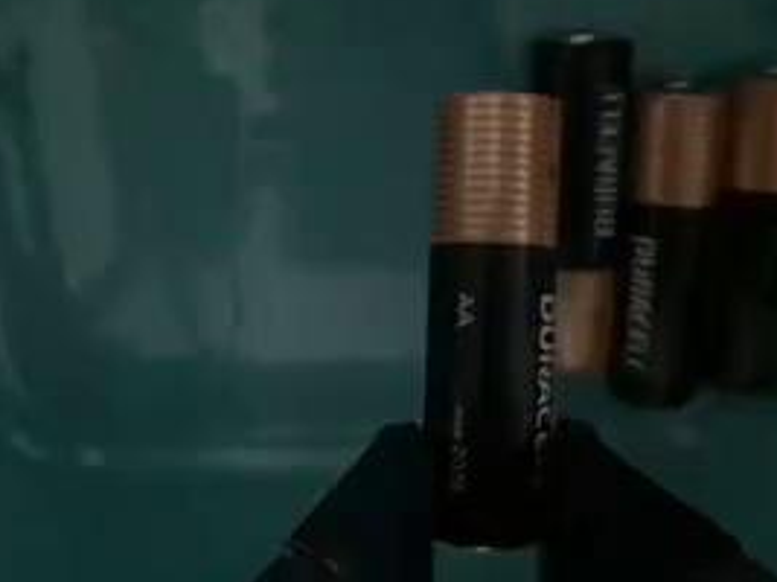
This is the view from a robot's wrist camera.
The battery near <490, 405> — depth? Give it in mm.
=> 94
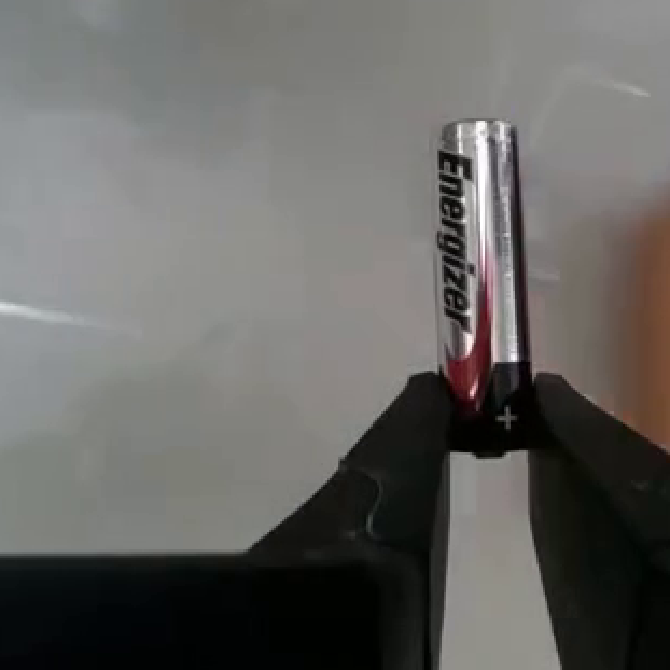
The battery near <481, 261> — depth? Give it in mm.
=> 102
